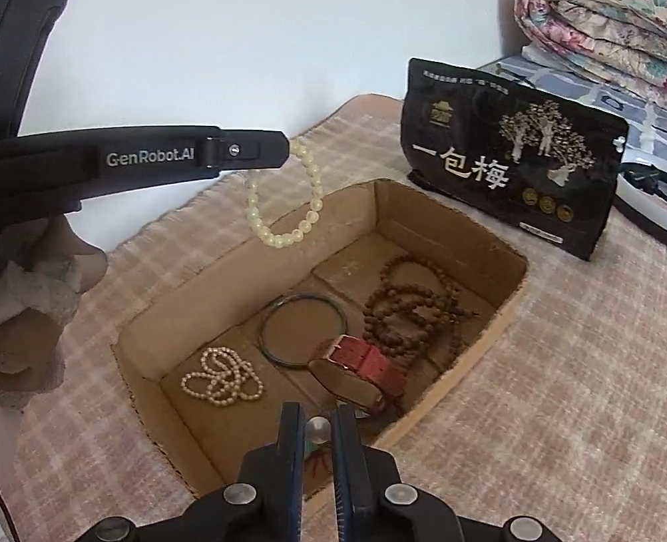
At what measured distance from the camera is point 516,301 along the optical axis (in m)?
0.26

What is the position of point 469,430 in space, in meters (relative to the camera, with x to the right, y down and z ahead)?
(0.091, 0.103, 0.246)

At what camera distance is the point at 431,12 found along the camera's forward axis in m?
0.70

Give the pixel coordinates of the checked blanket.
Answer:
(607, 411)

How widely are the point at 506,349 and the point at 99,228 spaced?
17.27 inches

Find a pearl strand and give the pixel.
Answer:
(222,376)

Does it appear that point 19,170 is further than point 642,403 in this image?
No

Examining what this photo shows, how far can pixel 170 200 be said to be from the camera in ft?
1.58

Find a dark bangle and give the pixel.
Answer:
[302,329]

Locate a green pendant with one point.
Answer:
(313, 447)

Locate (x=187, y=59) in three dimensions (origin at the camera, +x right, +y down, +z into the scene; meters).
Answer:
(-0.166, -0.253, 0.415)

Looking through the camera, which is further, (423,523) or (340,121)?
(340,121)

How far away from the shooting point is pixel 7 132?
0.08 meters

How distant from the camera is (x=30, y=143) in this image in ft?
0.26

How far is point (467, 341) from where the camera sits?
0.29 meters

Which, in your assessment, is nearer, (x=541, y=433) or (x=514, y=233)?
(x=541, y=433)

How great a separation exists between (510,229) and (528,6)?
0.86 metres

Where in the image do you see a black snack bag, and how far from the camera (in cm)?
(514,163), 36.6 cm

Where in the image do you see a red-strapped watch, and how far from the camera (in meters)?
(361, 371), 0.223 meters

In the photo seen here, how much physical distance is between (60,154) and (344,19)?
1.991 feet

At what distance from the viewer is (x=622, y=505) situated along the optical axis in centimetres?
18.4

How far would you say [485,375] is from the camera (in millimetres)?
276

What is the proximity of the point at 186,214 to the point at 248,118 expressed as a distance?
16.5 cm
